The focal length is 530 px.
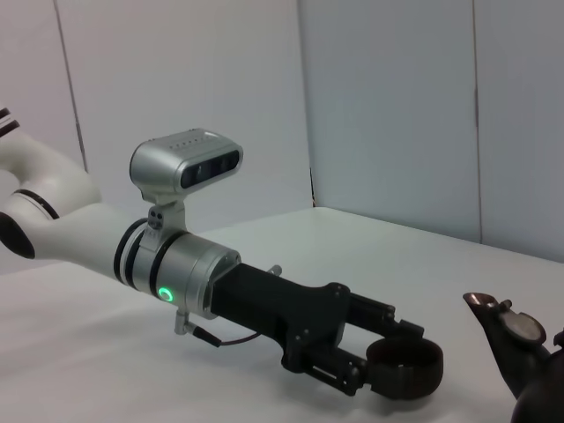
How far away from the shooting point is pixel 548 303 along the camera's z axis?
50.9 cm

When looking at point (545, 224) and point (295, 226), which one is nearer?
point (545, 224)

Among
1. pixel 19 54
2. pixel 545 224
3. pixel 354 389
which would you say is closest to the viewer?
pixel 354 389

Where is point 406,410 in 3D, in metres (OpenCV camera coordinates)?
(0.080, 0.133, 0.362)

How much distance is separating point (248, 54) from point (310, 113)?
0.154 m

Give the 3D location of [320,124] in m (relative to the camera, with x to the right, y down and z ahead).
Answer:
(0.058, -0.159, 0.960)

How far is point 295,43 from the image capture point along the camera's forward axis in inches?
37.25

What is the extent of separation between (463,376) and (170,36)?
2.196 ft

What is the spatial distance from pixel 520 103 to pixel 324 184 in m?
0.425

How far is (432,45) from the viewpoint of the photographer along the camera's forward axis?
711 mm

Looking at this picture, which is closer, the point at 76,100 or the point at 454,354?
the point at 454,354

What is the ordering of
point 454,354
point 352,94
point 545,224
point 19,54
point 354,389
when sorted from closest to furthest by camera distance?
point 354,389, point 454,354, point 545,224, point 19,54, point 352,94

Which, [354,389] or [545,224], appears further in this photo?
[545,224]

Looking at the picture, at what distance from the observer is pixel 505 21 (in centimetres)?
61.3

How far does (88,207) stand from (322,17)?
1.943 ft

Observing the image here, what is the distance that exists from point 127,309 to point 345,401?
0.303 metres

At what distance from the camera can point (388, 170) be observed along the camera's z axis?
32.88 inches

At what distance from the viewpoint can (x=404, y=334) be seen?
0.383 m

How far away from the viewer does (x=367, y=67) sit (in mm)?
825

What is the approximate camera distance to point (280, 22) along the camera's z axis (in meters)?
0.925

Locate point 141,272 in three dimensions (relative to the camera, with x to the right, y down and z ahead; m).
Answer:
(-0.112, 0.046, 0.408)

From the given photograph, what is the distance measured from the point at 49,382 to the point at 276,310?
0.703 feet

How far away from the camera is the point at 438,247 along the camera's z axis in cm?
71.0
